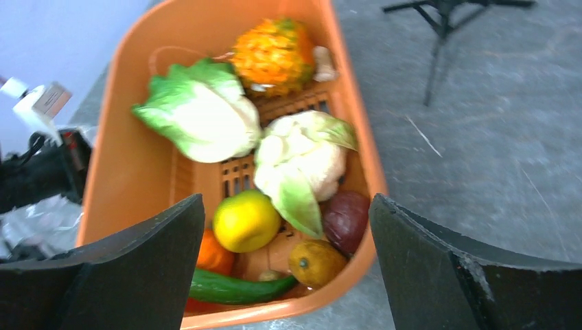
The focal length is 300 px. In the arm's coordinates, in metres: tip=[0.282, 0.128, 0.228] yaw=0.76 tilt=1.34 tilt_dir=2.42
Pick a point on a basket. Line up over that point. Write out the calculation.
Basket: at (144, 177)
Going straight down, the gripper lands at: (345, 247)
Error right in the picture ~ -0.229 m
Error up in the picture ~ 0.091 m
Picture right, in the arm's axes = (cos(yaw), sin(yaw)) = (cos(0.76), sin(0.76)) = (0.725, 0.689)
Picture up, in the arm's axes = (-sin(yaw), cos(yaw)) = (-0.689, 0.725)
Move = error right * picture right + error up * picture up = -0.229 * (0.725, 0.689) + 0.091 * (-0.689, 0.725) = (-0.229, -0.092) m
Goal = tip + move = (0.282, 0.128) + (-0.229, -0.092) = (0.053, 0.036) m
Distance to move = sqrt((-0.229)**2 + (-0.092)**2) = 0.247 m
Lined up before moving (within 0.02 m)? 0.247 >= 0.02, so no
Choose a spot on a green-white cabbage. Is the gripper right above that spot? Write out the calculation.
Green-white cabbage: at (197, 109)
Going straight down, the gripper lands at: (345, 247)
Error right in the picture ~ -0.138 m
Error up in the picture ~ 0.145 m
Picture right, in the arm's axes = (cos(yaw), sin(yaw)) = (cos(0.76), sin(0.76)) = (0.725, 0.689)
Picture up, in the arm's axes = (-sin(yaw), cos(yaw)) = (-0.689, 0.725)
Move = error right * picture right + error up * picture up = -0.138 * (0.725, 0.689) + 0.145 * (-0.689, 0.725) = (-0.200, 0.010) m
Goal = tip + move = (0.282, 0.128) + (-0.200, 0.010) = (0.082, 0.138) m
Distance to move = sqrt((-0.200)**2 + 0.010**2) = 0.200 m
Lined up (within 0.02 m)? 0.200 >= 0.02, so no
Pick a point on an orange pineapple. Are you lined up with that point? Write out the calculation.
Orange pineapple: at (273, 62)
Going straight down, the gripper lands at: (345, 247)
Error right in the picture ~ -0.061 m
Error up in the picture ~ 0.214 m
Picture right, in the arm's axes = (cos(yaw), sin(yaw)) = (cos(0.76), sin(0.76)) = (0.725, 0.689)
Picture up, in the arm's axes = (-sin(yaw), cos(yaw)) = (-0.689, 0.725)
Move = error right * picture right + error up * picture up = -0.061 * (0.725, 0.689) + 0.214 * (-0.689, 0.725) = (-0.192, 0.113) m
Goal = tip + move = (0.282, 0.128) + (-0.192, 0.113) = (0.090, 0.241) m
Distance to move = sqrt((-0.192)**2 + 0.113**2) = 0.223 m
Lined up (within 0.02 m)? 0.223 >= 0.02, so no
